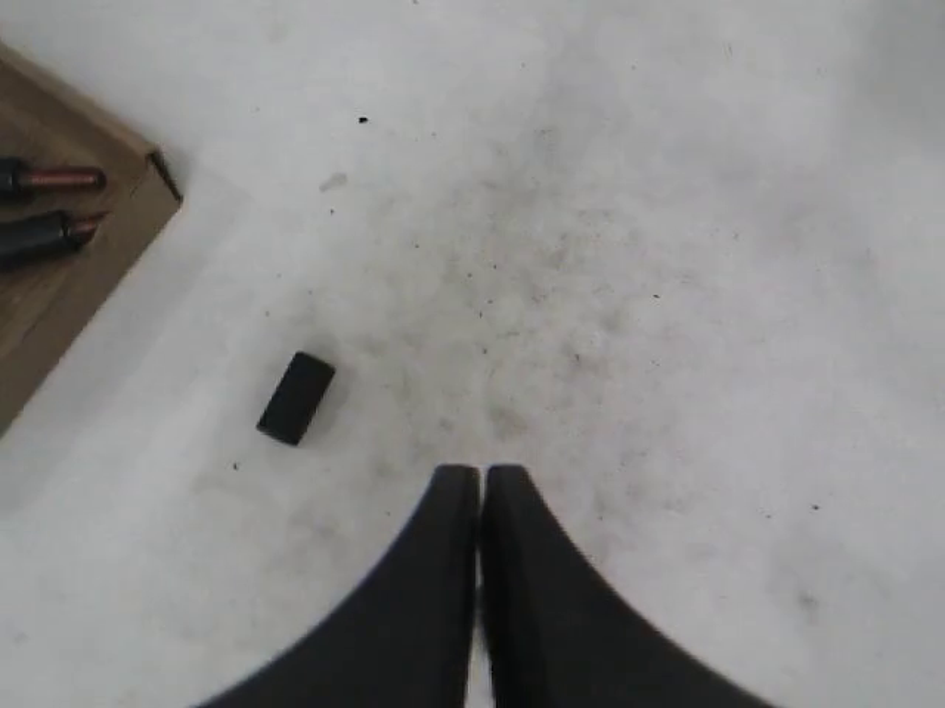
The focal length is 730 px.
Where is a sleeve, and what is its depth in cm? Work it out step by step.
Location: (296, 398)
Edges: (275, 440), (317, 359)
Size in pixels = sqrt((317 - 275)^2 + (440 - 359)^2) = 91 px
True size: about 3.5 cm
Depth = focal length * true size / size in pixels = 730 * 3.5 / 91 = 28.1 cm
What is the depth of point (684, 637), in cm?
28.4
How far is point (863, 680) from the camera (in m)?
0.282
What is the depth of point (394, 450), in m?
0.298
